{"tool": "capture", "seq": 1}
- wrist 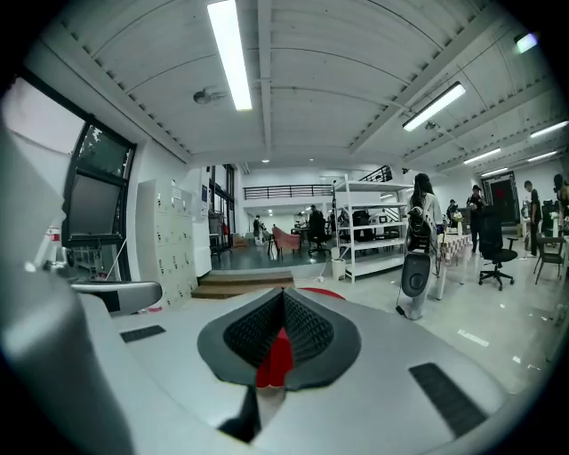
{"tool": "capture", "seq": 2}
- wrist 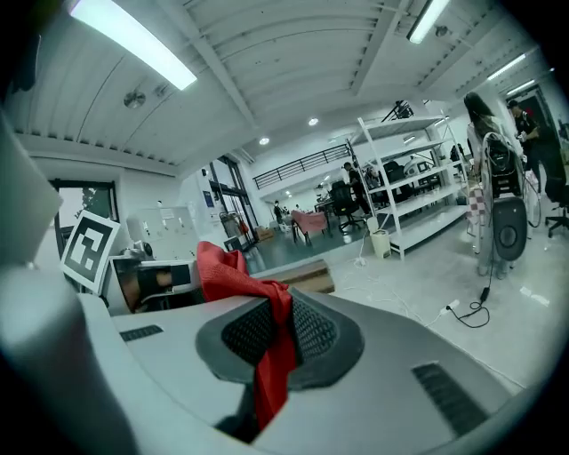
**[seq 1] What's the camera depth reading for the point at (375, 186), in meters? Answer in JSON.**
{"answer_m": 2.39}

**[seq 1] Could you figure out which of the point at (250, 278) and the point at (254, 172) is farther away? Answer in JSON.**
{"answer": "point at (254, 172)"}

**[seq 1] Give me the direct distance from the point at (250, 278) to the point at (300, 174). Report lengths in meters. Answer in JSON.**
{"answer_m": 4.52}

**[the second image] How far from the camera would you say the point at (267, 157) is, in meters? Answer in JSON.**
{"answer_m": 4.99}

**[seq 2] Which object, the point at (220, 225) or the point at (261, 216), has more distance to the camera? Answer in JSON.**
{"answer": "point at (261, 216)"}

